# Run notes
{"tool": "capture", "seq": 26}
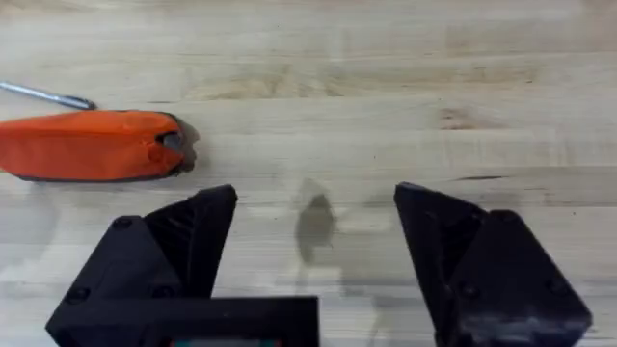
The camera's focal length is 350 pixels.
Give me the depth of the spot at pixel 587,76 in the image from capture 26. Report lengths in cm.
41.2 centimetres from the camera.
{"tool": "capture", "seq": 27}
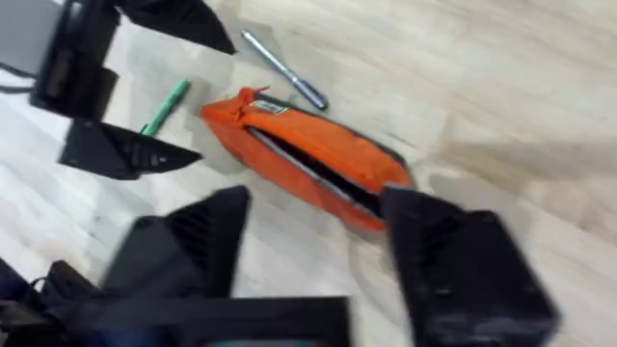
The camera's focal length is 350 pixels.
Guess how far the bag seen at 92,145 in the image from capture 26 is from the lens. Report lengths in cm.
I'd estimate 37.0 centimetres.
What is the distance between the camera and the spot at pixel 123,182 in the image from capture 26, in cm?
The camera is 44.3 centimetres from the spot at pixel 123,182 in the image from capture 26.
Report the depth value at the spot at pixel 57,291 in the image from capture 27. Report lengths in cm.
It's about 50.9 centimetres away.
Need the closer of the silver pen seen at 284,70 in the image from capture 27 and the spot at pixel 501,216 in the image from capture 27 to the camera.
The spot at pixel 501,216 in the image from capture 27 is nearer the lens.
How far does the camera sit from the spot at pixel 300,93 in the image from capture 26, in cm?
It's about 44.0 centimetres away.
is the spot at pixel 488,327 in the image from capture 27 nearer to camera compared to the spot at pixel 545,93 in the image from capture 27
Yes
